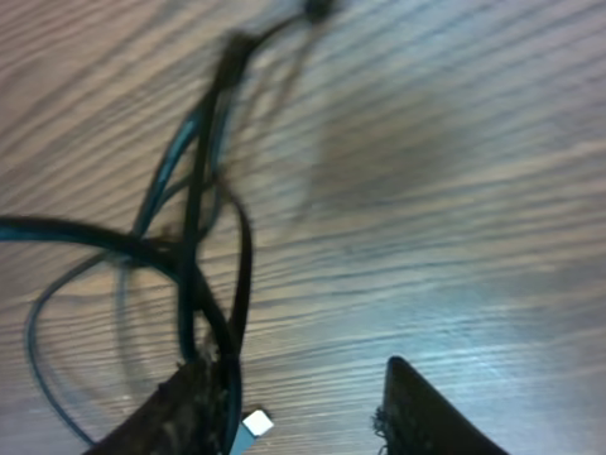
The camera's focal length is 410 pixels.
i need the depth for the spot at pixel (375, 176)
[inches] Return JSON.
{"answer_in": 7.7}

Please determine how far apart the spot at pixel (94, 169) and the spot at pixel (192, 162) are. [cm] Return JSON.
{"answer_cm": 5.9}

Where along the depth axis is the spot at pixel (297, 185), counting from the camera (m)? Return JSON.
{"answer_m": 0.205}

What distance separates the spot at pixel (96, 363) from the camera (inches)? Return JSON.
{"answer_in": 10.5}

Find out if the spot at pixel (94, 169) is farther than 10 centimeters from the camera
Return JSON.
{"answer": true}

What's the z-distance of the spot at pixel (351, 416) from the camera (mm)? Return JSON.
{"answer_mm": 239}

